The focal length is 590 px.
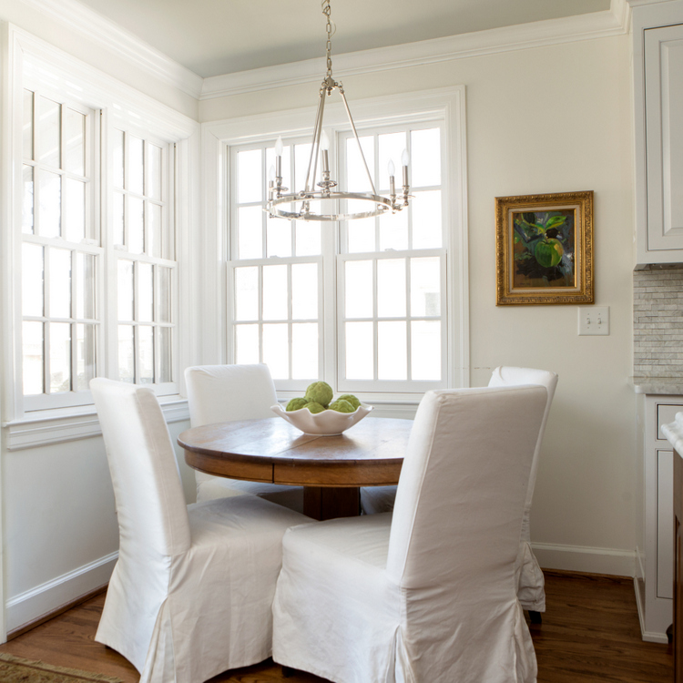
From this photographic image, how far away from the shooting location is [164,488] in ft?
5.75

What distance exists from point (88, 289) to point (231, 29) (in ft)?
4.67

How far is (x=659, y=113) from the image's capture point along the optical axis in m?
2.32

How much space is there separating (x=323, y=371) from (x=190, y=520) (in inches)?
54.2

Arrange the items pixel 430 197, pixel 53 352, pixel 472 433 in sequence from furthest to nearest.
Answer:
pixel 430 197
pixel 53 352
pixel 472 433

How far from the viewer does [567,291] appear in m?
2.74

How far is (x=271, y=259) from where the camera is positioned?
3.38 metres

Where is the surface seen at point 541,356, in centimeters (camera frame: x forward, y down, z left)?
(280, 7, -96)

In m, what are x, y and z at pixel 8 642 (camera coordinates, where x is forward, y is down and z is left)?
(2.15, 1.11, 1.22)

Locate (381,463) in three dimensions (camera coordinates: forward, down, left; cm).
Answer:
(174, 36, -12)

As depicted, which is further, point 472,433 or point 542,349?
point 542,349

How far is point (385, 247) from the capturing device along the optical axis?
10.5 ft

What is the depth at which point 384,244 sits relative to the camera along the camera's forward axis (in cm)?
320

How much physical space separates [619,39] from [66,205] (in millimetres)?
2633

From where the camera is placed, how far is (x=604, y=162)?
107 inches

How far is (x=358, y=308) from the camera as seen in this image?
10.6 feet

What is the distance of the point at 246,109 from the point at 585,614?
3.03 meters

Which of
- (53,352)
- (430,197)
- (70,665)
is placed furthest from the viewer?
(430,197)

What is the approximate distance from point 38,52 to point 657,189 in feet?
8.35

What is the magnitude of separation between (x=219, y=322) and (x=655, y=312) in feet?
7.46

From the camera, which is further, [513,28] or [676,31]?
[513,28]

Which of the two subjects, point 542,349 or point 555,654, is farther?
point 542,349

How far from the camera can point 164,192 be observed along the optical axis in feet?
10.9
